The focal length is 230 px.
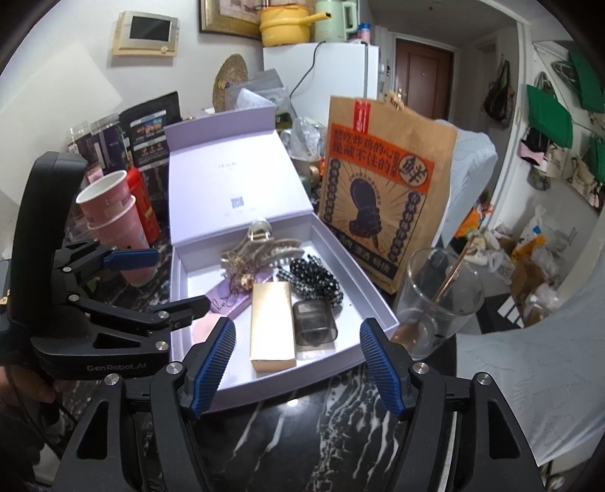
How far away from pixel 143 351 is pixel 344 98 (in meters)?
0.293

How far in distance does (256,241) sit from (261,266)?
0.046 metres

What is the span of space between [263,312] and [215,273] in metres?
0.136

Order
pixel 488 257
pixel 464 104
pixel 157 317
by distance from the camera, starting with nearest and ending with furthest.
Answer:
pixel 157 317 → pixel 488 257 → pixel 464 104

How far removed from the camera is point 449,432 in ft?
0.525

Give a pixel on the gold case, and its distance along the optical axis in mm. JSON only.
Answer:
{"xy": [272, 325], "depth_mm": 231}

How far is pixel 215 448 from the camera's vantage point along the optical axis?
6.47 inches

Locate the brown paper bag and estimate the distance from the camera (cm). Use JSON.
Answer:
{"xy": [382, 189], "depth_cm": 24.9}

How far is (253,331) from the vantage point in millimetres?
227

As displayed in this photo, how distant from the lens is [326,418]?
0.193m

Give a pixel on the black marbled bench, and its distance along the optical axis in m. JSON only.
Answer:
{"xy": [302, 423], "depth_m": 0.190}

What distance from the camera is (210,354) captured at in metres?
0.086

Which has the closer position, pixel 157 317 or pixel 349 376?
pixel 157 317

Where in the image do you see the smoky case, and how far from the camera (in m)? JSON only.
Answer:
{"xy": [315, 322], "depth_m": 0.238}

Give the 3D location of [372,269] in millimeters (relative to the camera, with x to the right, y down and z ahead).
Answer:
(104, 15, 313)

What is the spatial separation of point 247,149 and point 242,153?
0.052 ft

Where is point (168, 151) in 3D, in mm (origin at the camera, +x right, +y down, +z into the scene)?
(-258, -213, 378)

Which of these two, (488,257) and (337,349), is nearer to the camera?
(337,349)

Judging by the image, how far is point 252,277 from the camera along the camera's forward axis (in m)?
0.294

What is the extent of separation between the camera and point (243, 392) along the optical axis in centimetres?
18.0

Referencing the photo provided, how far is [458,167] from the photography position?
1.319 feet
